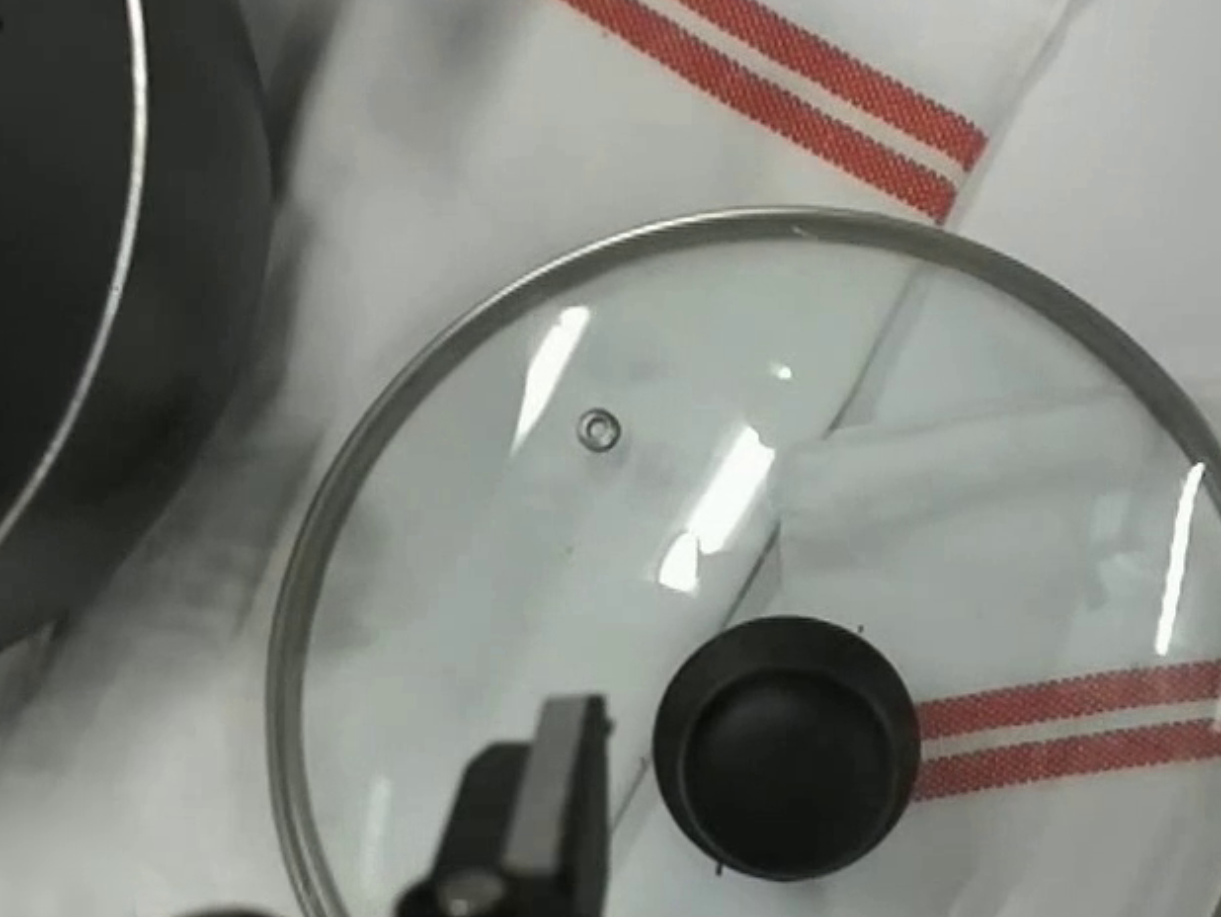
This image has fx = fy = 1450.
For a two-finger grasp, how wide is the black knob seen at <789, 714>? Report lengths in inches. 2.2
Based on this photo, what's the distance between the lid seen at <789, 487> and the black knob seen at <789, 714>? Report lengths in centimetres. 7.6
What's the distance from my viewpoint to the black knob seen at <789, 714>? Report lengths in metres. 0.302
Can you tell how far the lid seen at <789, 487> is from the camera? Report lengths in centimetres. 35.8
